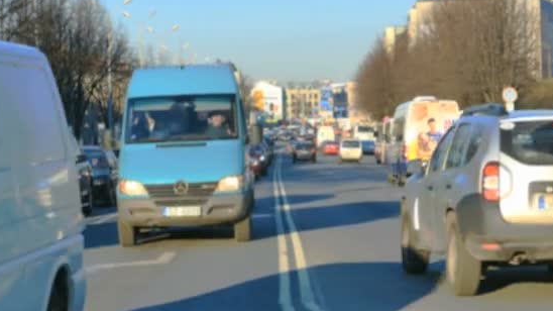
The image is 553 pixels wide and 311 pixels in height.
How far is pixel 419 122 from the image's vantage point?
3382 cm

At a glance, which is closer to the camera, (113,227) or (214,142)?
(214,142)

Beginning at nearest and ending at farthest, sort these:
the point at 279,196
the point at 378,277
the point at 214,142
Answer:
the point at 378,277
the point at 214,142
the point at 279,196

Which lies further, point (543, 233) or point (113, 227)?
point (113, 227)

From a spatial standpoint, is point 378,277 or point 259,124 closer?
point 378,277

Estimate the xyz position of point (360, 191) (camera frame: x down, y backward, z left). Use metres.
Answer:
(1.16, -31.77, -2.73)

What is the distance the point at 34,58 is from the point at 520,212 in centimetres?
501

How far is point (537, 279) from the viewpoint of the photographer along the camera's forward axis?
37.1 feet

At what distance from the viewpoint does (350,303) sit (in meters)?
9.94

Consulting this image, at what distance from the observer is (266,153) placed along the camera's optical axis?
180 ft

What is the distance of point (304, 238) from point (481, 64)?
41.7 metres

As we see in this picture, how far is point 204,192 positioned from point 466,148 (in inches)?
242

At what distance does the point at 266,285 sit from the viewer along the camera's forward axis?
1130 centimetres

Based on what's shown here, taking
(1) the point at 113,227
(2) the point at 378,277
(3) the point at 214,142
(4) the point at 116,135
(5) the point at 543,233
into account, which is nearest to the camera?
(5) the point at 543,233

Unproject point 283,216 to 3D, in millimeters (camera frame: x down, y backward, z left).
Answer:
(1358, -21804, -146)

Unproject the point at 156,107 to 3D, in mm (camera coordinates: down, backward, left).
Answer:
(-804, -16445, 2005)

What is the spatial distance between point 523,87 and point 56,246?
51851 millimetres

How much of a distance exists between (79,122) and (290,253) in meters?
45.3

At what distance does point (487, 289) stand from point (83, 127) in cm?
5382

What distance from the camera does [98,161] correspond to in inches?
1123

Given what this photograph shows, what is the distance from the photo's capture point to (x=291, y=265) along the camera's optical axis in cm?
1309

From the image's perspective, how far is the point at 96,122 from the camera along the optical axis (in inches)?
2831

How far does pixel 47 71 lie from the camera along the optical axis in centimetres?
695
